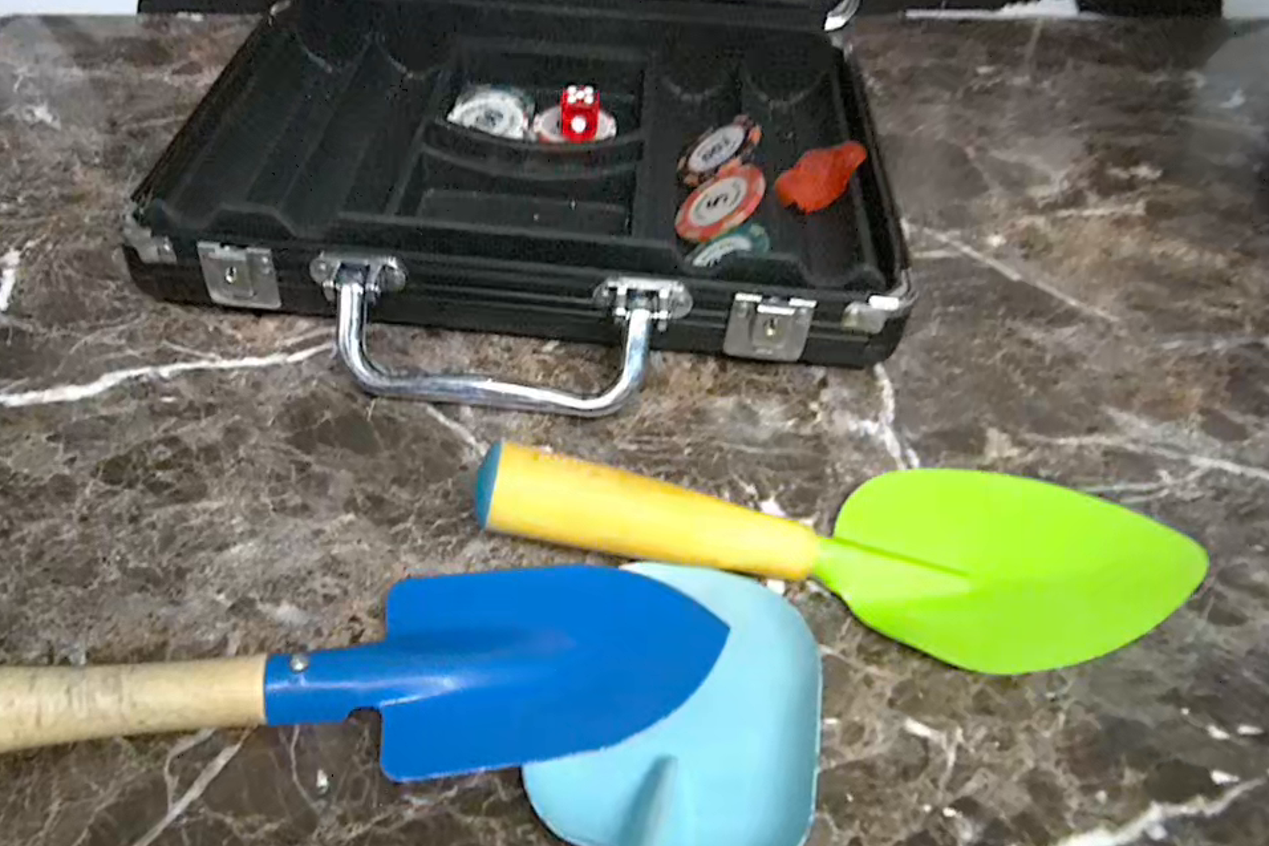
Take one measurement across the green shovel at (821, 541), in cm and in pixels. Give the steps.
Real size ≈ 20.2 cm
Edge pixels: (480, 477), (1179, 608)
Size in the image = √((1179 - 480)² + (608 - 477)²) = 711 px
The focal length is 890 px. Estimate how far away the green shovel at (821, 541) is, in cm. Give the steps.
Depth = focal length × real size / size in the image = 890 × 20.2 / 711 = 25.3 cm
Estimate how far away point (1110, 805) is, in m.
0.231
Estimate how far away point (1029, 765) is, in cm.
23.9
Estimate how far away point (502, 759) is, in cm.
22.0
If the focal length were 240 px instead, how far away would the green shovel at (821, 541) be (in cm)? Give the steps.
Depth = focal length × real size / size in the image = 240 × 20.2 / 711 = 6.8 cm
